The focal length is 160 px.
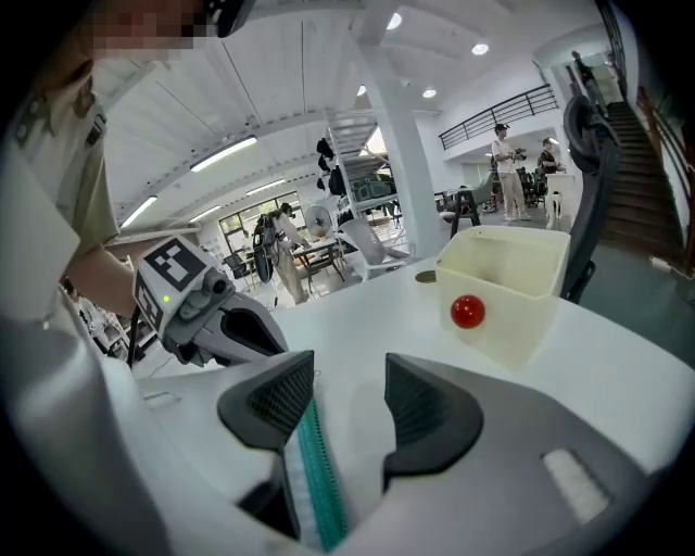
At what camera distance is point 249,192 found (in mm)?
4374

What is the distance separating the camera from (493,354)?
0.12 m

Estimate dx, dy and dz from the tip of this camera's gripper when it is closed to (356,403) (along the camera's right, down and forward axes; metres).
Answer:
(0.013, 0.076, 0.029)

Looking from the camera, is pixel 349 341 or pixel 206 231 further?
pixel 206 231

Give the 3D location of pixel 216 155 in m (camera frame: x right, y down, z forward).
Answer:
(-2.134, -1.867, 1.810)

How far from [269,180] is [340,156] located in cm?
424.7

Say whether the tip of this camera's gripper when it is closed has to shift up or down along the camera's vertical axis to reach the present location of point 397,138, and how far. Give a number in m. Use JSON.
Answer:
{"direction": "up", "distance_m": 1.133}

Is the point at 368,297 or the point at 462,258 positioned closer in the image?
the point at 462,258

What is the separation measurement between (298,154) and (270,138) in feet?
4.00

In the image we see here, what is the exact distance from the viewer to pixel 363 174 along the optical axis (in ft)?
5.70

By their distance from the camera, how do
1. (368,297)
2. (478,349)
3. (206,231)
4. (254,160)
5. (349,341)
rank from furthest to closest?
1. (206,231)
2. (254,160)
3. (368,297)
4. (349,341)
5. (478,349)

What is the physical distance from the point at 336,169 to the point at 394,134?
585mm

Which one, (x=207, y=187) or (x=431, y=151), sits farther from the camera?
(x=431, y=151)

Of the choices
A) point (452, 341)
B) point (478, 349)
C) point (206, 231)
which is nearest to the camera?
point (478, 349)

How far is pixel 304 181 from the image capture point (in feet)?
15.83

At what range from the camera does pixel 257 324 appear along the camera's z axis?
17.3 centimetres

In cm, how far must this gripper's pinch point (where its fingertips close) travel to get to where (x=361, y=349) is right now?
11.2

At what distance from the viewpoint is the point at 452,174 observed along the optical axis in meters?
5.26

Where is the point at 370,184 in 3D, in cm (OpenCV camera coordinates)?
(18.3, -80.8, 136.7)

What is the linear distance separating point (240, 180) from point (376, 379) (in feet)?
18.23

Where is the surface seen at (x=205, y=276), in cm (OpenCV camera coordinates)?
(-15.9, 0.4, 14.4)

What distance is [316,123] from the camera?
7.533 ft

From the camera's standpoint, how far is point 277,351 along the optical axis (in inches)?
6.44

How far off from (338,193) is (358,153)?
1193 mm

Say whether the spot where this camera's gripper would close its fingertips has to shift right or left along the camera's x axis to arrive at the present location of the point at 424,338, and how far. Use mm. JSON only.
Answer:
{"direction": "right", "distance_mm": 101}

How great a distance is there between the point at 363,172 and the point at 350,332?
1.90 meters

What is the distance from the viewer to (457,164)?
16.683ft
